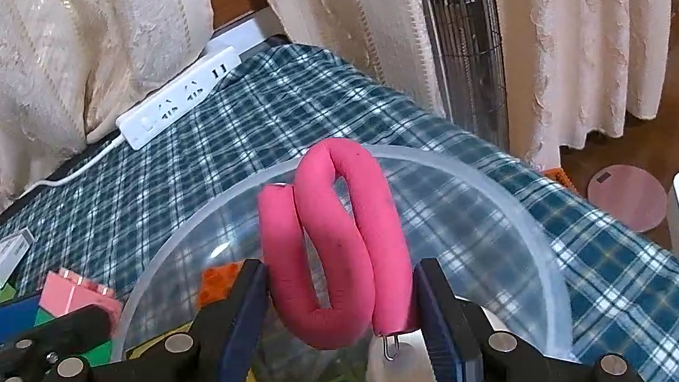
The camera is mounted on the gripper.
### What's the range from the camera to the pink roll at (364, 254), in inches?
Roughly 4.4 in.

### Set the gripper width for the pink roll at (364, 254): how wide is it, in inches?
Roughly 1.7 in.

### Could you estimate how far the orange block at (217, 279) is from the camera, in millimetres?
Roughly 206 mm.

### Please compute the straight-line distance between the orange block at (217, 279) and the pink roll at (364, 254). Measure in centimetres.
Roughly 12.8 cm.

